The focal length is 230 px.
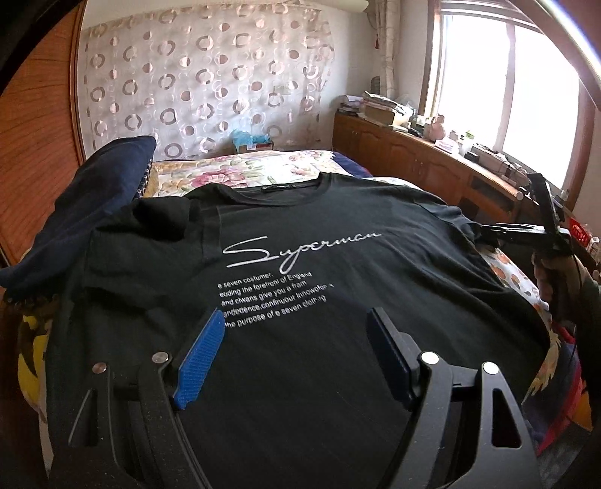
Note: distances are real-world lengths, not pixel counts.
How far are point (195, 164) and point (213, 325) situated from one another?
49.03 inches

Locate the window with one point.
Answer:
(526, 113)

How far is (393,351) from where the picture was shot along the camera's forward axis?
0.253 feet

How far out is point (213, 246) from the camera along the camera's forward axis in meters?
0.239

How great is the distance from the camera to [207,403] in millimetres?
124

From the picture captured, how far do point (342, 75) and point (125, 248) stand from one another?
2386mm

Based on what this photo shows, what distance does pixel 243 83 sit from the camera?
4.878 ft

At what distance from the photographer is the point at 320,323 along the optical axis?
183 mm

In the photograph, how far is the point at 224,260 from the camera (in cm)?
23.1

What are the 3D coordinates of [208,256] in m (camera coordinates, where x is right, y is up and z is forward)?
(-0.087, -0.003, 0.224)

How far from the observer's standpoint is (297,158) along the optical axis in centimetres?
125.7

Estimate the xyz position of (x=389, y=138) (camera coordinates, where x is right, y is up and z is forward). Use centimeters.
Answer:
(71.6, 87.5, 150.6)

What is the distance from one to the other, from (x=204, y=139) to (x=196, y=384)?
78.99 inches

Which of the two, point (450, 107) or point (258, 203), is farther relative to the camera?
point (450, 107)

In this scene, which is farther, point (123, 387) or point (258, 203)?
point (258, 203)

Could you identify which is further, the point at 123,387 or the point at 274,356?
the point at 274,356

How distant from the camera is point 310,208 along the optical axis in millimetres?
328

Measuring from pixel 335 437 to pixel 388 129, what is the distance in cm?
186.1
